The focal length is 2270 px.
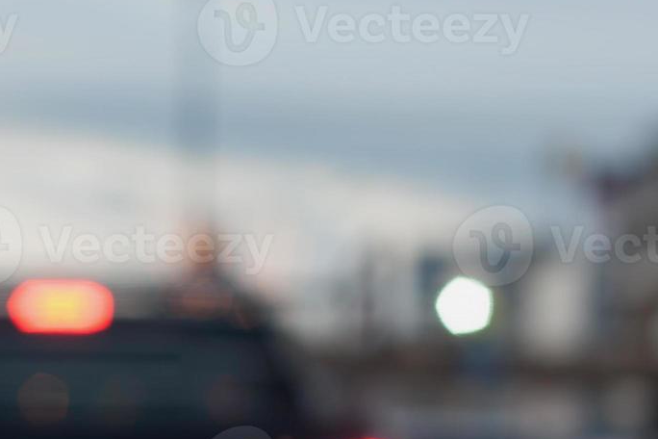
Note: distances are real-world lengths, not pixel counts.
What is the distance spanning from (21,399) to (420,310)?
2103 cm

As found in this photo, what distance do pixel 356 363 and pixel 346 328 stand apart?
1.51 metres

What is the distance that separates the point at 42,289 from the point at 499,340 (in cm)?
1287

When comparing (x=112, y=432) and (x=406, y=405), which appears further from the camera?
(x=406, y=405)

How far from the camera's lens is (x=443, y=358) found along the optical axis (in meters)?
68.2

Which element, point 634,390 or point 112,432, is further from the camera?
point 634,390

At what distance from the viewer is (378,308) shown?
2621 centimetres

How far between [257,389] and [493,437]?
1500 centimetres

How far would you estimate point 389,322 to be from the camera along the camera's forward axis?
30.5 meters

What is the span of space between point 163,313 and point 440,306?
646cm

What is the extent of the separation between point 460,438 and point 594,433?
33.1 m

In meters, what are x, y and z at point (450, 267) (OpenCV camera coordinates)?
(0.89, 0.35, 16.57)

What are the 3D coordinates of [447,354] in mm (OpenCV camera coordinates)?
(3517, 4001, 67151)

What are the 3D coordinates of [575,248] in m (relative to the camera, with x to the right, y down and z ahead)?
(1.86, 0.22, 17.18)

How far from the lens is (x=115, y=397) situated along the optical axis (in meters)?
6.49

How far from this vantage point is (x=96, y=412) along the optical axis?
20.9 ft

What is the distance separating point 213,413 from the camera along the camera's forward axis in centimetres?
643

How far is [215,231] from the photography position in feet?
107

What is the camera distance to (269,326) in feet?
22.0

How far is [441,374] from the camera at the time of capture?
237ft

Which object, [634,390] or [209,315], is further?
[634,390]
